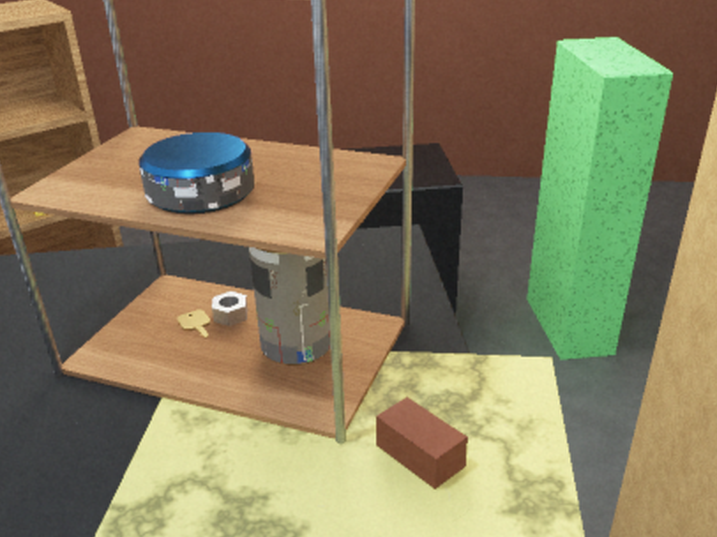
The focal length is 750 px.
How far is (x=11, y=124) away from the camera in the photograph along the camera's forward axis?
5.658 ft

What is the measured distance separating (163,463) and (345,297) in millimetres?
276

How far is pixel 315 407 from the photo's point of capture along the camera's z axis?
2.046 feet

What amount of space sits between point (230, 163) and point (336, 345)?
15.5cm

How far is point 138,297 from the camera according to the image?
0.779 m

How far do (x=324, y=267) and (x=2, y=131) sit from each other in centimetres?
132.5

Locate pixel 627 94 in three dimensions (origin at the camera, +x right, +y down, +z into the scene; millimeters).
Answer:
(585, -376, 1672)

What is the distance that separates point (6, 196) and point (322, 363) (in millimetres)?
292

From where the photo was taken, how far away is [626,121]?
1702 millimetres

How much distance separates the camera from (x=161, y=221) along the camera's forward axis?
55.7cm

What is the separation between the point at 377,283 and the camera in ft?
2.650

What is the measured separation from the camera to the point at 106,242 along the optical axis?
6.632ft

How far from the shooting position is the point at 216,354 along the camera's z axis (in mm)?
691

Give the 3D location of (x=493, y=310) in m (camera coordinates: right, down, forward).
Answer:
(0.403, 0.125, 2.252)
